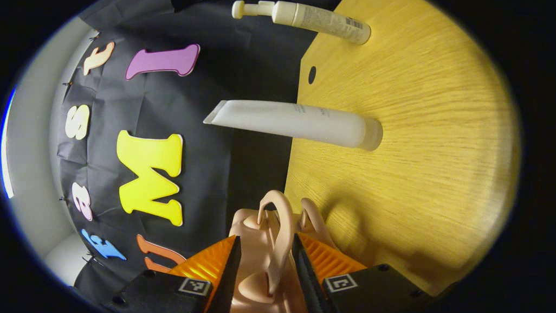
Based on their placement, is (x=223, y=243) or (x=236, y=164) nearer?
(x=223, y=243)

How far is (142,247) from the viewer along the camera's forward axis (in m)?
0.465

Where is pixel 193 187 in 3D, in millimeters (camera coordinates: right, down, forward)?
(-252, 104, 460)

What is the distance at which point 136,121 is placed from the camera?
425mm

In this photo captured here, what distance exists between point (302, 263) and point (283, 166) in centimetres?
40.3

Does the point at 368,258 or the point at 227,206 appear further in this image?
the point at 227,206

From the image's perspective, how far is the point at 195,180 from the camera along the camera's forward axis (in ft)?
1.507

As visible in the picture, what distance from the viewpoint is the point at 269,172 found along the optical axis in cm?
48.7

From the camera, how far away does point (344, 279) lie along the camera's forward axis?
61 millimetres

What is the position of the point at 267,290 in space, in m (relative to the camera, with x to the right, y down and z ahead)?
(-0.006, 0.115, 0.092)

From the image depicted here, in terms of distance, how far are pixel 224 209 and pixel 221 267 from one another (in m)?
0.427

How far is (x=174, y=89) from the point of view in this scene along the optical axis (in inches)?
16.89

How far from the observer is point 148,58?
399 millimetres

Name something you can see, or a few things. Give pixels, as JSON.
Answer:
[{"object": "desk", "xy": [409, 127]}, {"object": "small pink suitcase", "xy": [260, 312]}, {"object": "white tube", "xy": [301, 123]}, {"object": "pump bottle", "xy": [318, 18]}]

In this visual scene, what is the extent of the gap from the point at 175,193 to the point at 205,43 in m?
0.576

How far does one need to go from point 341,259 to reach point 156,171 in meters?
0.556

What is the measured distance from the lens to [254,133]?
471mm
